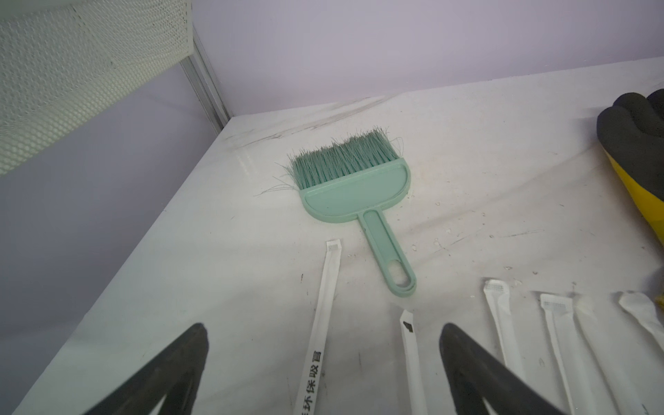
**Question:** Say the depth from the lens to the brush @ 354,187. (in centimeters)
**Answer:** 24.5 cm

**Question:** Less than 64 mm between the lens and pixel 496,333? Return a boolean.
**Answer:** False

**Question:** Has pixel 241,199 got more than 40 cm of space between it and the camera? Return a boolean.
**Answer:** False

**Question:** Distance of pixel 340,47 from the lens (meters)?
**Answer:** 0.372 m

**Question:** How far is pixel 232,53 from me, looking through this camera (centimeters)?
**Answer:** 40.0 cm

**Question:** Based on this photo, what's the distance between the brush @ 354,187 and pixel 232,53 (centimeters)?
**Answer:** 33.3 cm

